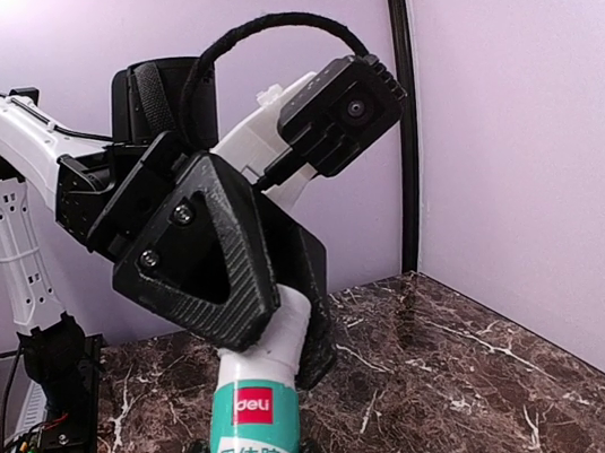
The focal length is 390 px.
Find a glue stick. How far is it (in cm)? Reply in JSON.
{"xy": [255, 433], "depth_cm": 8.1}
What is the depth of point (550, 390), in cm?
41.3
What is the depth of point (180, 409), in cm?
50.5
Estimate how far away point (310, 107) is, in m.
0.150
